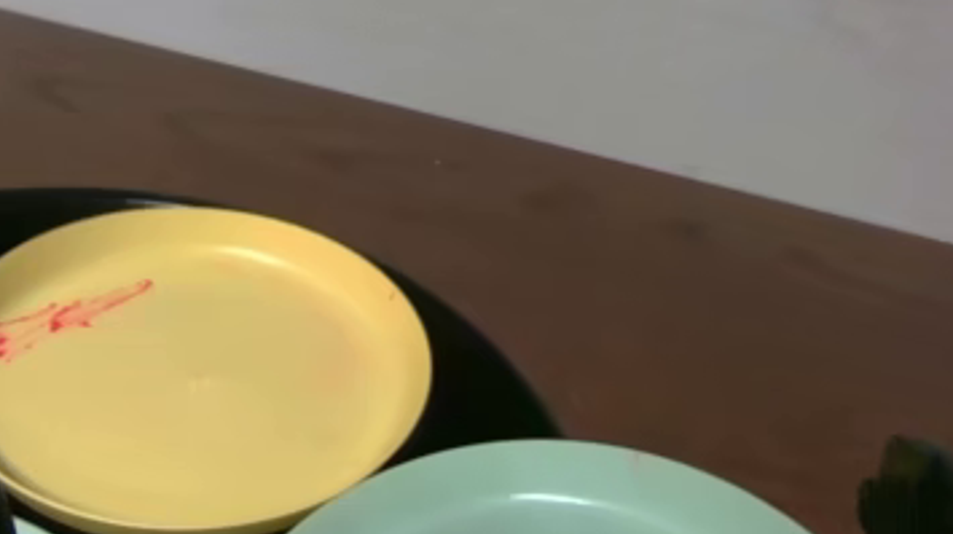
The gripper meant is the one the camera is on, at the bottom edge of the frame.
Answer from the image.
The Euclidean distance from the gripper fingertips to the yellow plate at (183, 352) is 27.7 centimetres.
